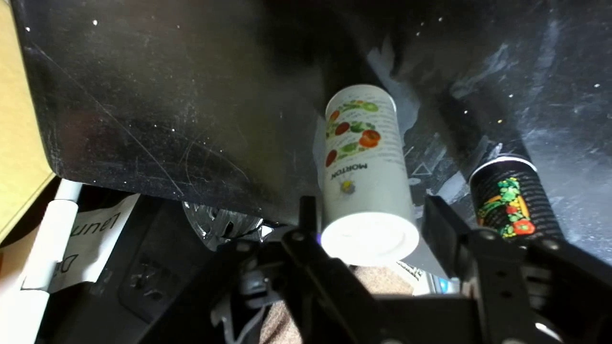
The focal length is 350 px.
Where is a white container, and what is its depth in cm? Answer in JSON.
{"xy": [368, 191], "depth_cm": 14.8}
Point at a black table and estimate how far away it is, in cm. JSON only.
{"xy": [158, 105], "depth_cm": 20.6}
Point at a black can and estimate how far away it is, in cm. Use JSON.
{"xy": [514, 200], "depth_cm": 19.7}
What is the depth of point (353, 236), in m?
0.15
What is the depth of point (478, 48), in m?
0.17
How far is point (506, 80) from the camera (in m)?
0.18
